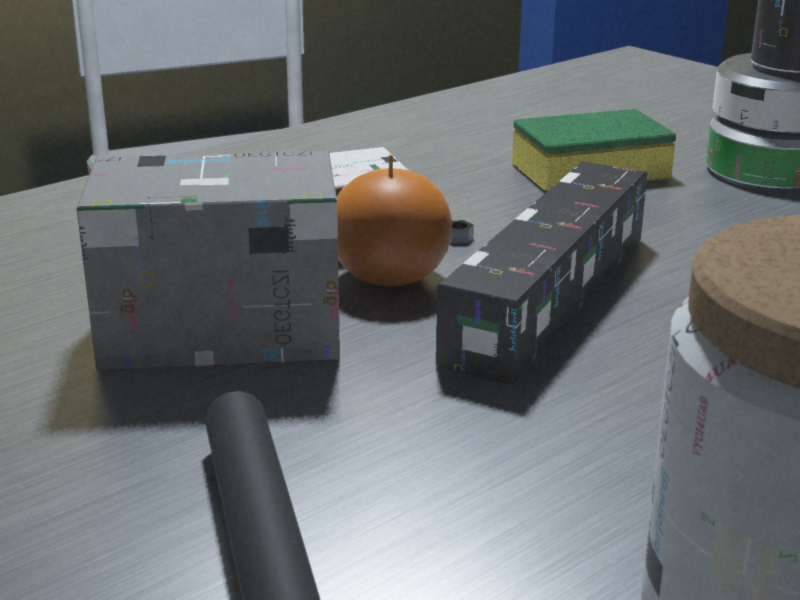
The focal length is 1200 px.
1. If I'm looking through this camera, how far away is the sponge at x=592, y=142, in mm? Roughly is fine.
Roughly 766mm.
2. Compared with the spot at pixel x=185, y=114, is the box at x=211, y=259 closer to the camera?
Yes
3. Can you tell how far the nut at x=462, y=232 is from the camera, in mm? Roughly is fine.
Around 692mm.
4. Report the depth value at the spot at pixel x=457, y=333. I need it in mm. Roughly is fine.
The spot at pixel x=457, y=333 sits about 550mm away.
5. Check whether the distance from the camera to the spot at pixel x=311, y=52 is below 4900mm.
Yes
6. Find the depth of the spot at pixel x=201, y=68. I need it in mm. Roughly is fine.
About 2847mm.
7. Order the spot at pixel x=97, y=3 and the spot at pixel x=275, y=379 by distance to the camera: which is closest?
It looks like the spot at pixel x=275, y=379 is nearer.
